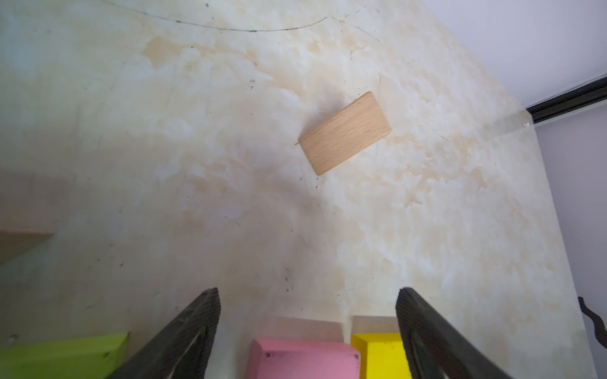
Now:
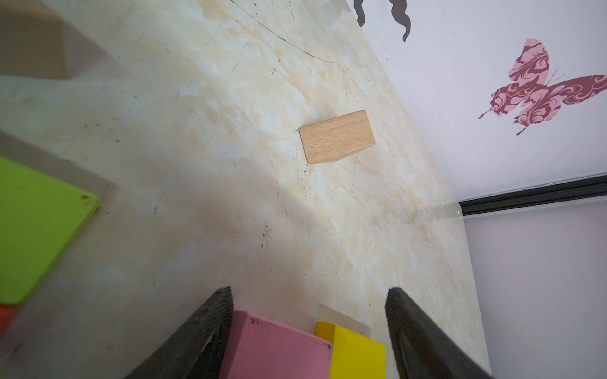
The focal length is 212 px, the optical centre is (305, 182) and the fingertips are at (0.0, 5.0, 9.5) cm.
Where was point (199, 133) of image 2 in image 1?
[193, 211]
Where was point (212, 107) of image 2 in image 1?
[197, 175]
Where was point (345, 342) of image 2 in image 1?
[381, 354]
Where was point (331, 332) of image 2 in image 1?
[363, 346]
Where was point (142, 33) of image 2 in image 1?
[100, 136]
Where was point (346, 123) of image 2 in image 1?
[350, 116]
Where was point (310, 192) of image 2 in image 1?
[328, 207]
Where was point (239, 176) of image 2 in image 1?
[246, 233]
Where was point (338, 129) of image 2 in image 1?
[343, 126]
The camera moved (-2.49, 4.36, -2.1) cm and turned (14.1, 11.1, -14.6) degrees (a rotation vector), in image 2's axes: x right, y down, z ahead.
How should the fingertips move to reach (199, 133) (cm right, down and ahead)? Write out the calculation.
Match in image 1: (193, 211)
Lens distortion: small
With the camera's turn undone = (193, 211) rotated by (-14.1, -11.1, 14.6) degrees = (114, 233)
Shift in y = 233 - 133 = 100 px
Pixels from centre = 233 - 182 = 51 px
Depth = (focal length * move down - pixels from centre * move ahead) / shift = (212 * 4.36 - 51 * (-2.1)) / 100 = (924.32 - (-107.1)) / 100 = 1031.42 / 100 = 10.3 cm
Right of the camera ~ -5.1 cm
Down from the camera ~ -2.2 cm
From the fingertips = (right, down, depth) - fingertips = (-5.1, -2.2, 10.3) - (0.0, 5.0, 9.5) = (-5.1, -7.2, 0.8) cm
Between the fingers? no
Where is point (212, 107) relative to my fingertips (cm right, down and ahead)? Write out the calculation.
Match in image 1: (197, 175)
Lens distortion: small
With the camera's turn undone = (197, 175) rotated by (-14.1, -11.1, 14.6) degrees = (137, 193)
Shift in y = 193 - 107 = 86 px
Pixels from centre = 193 - 182 = 11 px
Depth = (focal length * move down - pixels from centre * move ahead) / shift = (212 * 4.36 - 11 * (-2.1)) / 86 = (924.32 - (-23.1)) / 86 = 947.42 / 86 = 11.0 cm
Right of the camera ~ -4.8 cm
Down from the camera ~ -3.6 cm
From the fingertips = (right, down, depth) - fingertips = (-4.8, -3.6, 11.0) - (0.0, 5.0, 9.5) = (-4.8, -8.6, 1.5) cm
Between the fingers? no
